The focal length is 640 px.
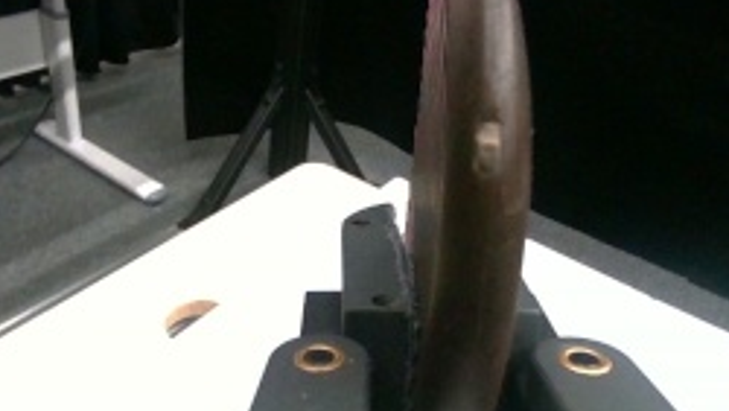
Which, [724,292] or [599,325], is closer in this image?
[599,325]

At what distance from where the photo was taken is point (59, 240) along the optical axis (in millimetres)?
1473

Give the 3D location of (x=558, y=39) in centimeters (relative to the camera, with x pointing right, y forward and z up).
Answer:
(40.0, 131.8, 34.3)

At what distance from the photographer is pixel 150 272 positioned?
48.8 cm

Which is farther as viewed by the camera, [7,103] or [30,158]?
[7,103]

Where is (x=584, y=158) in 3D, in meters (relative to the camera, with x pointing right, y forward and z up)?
(0.484, 1.402, 0.102)

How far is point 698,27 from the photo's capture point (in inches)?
46.09

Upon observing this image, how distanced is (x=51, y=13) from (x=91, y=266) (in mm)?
643

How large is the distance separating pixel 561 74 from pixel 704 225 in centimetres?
43.4

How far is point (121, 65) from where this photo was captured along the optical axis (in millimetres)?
2266

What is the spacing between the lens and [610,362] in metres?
0.074

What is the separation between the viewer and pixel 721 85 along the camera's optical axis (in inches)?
46.91

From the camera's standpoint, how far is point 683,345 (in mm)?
475

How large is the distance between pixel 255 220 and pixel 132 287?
12.7cm

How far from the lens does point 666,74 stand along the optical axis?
1.235 metres

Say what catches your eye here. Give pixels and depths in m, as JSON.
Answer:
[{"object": "dark spatula", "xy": [468, 202], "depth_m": 0.062}]

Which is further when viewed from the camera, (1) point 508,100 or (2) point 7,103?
(2) point 7,103

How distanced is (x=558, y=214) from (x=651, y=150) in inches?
10.55
